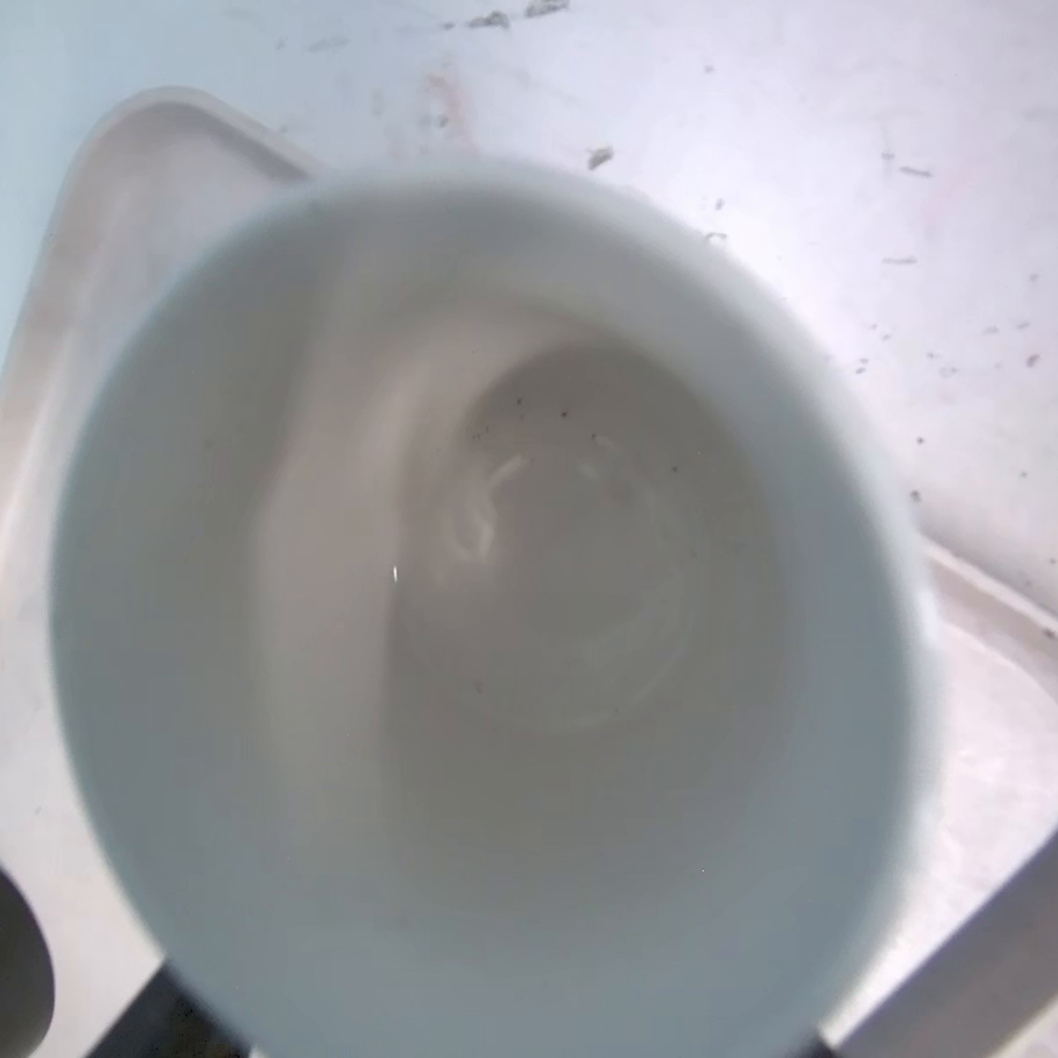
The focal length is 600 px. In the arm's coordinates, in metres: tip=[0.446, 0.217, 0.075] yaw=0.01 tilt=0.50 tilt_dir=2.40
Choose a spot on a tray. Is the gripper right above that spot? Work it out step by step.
Tray: at (1055, 821)
Going straight down, the gripper lands at: (523, 742)
Offset right in the picture ≈ 0.104 m
Offset up in the picture ≈ -0.001 m
Picture right, in the arm's axes = (cos(yaw), sin(yaw)) = (cos(0.01), sin(0.01)) = (1.000, 0.010)
Picture up, in the arm's axes = (-sin(yaw), cos(yaw)) = (-0.010, 1.000)
Move = offset right * picture right + offset up * picture up = 0.104 * (1.000, 0.010) + (-0.001) * (-0.010, 1.000) = (0.104, 0.000) m
Target = tip + move = (0.446, 0.217) + (0.104, 0.000) = (0.550, 0.217) m
Distance to move = sqrt(0.104^2 + 0.000^2) = 0.104 m
Lined up (within 0.02 m)? 0.104 >= 0.02, so no
